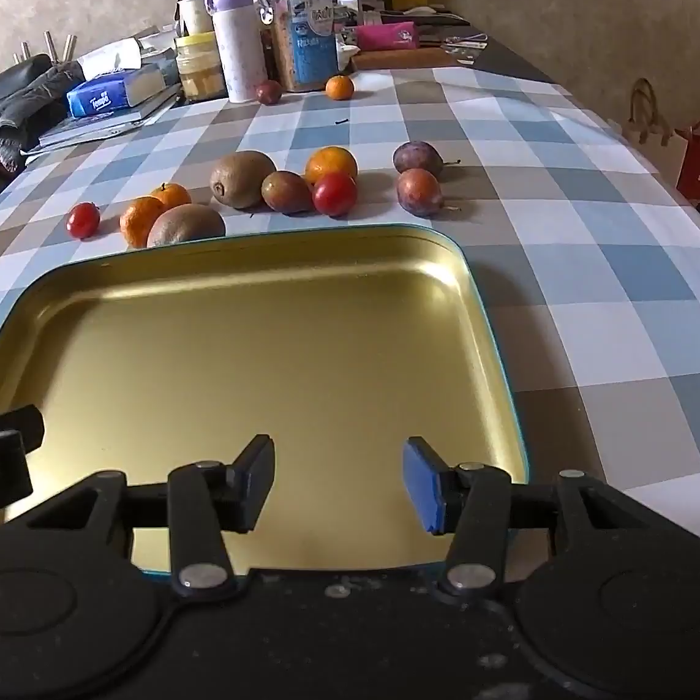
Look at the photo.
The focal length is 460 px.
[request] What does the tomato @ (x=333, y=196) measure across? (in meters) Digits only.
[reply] 0.03
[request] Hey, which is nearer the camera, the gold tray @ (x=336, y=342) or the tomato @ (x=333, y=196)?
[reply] gold tray
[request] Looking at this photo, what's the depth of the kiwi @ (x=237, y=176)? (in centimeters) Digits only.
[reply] 36
